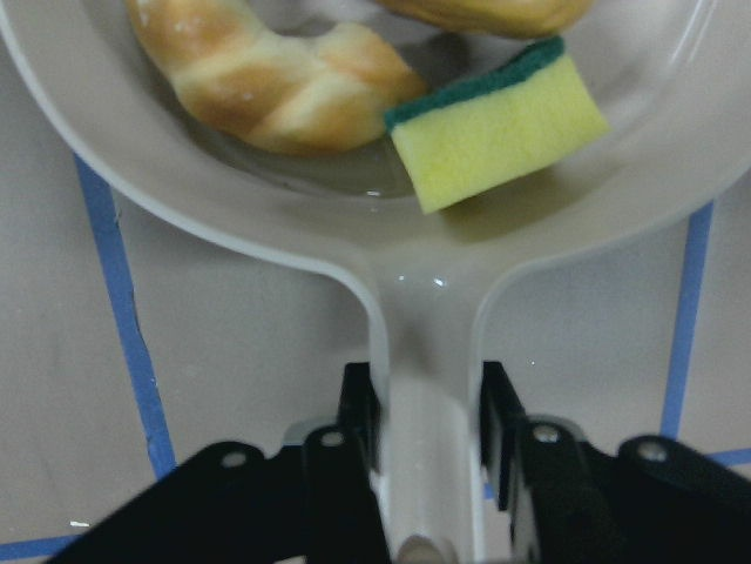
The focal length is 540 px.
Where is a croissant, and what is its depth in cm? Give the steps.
Location: (303, 96)
Opposite edges: (255, 146), (277, 34)
Apparent size = sqrt((277 - 255)^2 + (146 - 34)^2) = 114 px
True size: about 3.3 cm
Depth = focal length * true size / apparent size = 540 * 3.3 / 114 = 15.6 cm
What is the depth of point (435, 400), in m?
0.14
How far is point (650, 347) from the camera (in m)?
0.25
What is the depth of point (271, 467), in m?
0.10
